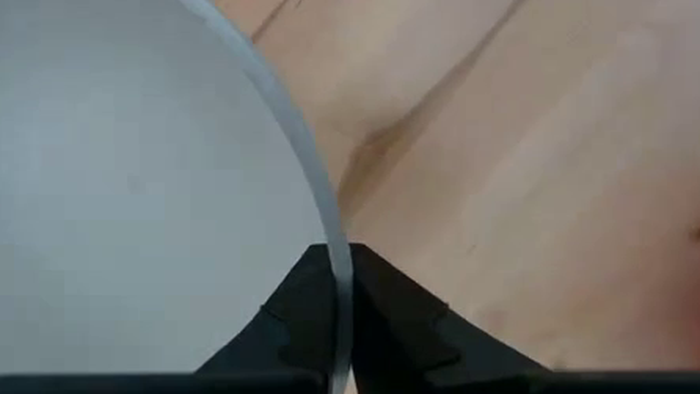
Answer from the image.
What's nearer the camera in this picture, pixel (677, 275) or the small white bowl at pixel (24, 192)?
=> small white bowl at pixel (24, 192)
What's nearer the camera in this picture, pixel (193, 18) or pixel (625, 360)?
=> pixel (193, 18)
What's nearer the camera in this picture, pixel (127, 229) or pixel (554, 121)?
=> pixel (127, 229)
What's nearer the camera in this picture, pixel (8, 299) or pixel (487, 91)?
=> pixel (8, 299)
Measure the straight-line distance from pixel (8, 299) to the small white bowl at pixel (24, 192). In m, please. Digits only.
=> 0.033
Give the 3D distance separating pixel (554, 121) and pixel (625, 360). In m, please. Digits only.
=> 0.124
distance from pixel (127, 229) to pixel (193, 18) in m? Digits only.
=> 0.063
